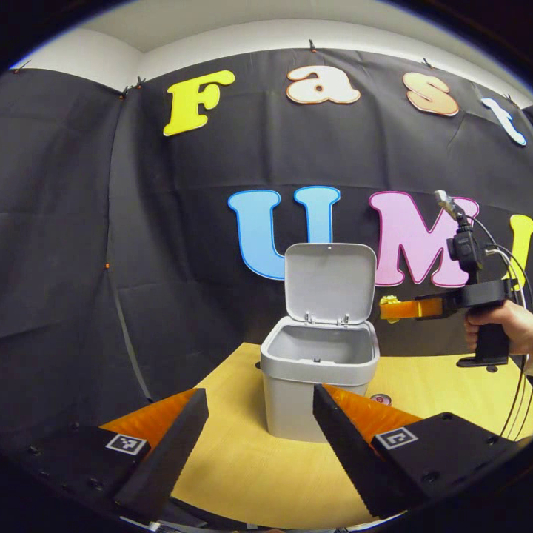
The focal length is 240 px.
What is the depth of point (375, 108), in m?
0.479
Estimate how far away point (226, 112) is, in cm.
61.6
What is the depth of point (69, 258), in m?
0.582
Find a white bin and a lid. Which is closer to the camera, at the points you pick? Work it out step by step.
White bin: at (320, 345), depth ≈ 55.9 cm
Lid: at (331, 267), depth ≈ 48.5 cm
Compare the depths: 48.5 < 55.9
Answer: lid
